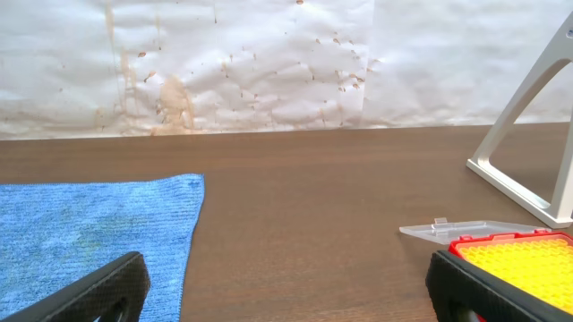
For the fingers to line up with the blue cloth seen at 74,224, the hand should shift 26.6 centimeters left.
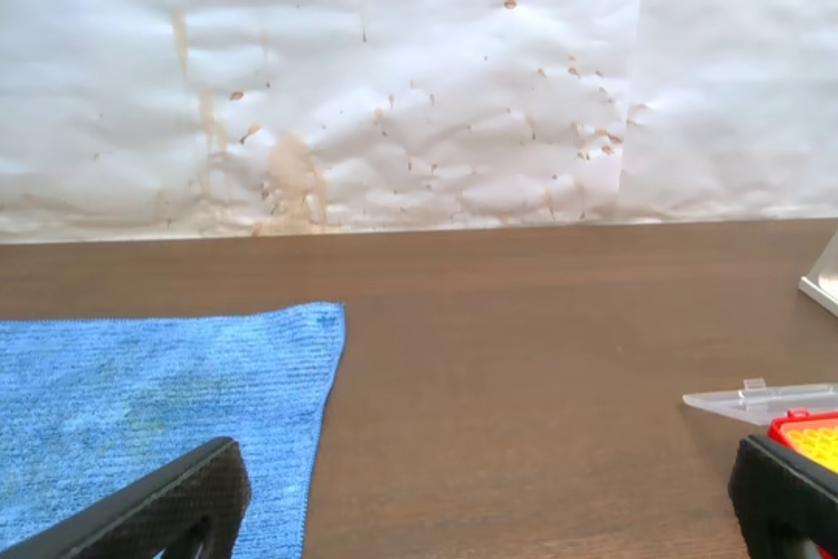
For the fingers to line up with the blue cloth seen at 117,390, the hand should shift 26.7 centimeters left.
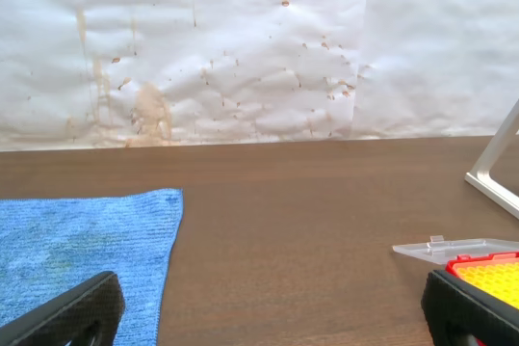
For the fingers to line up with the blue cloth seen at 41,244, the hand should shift 26.7 centimeters left.
